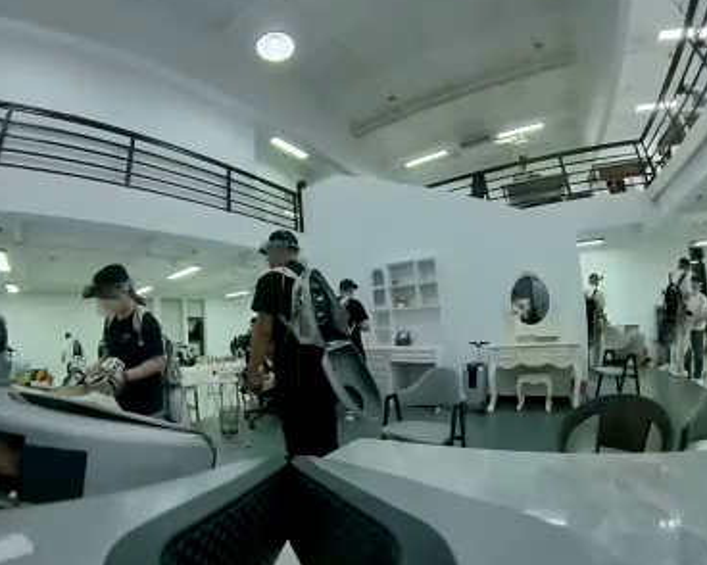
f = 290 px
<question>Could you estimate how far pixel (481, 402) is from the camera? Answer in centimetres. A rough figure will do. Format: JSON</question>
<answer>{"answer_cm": 300}</answer>
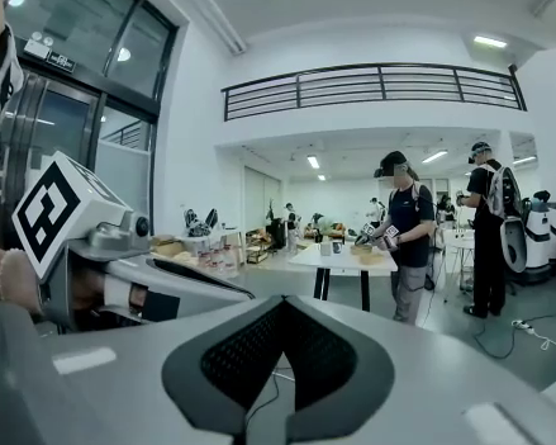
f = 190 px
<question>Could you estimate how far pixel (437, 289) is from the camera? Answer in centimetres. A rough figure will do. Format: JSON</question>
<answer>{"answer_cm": 124}</answer>
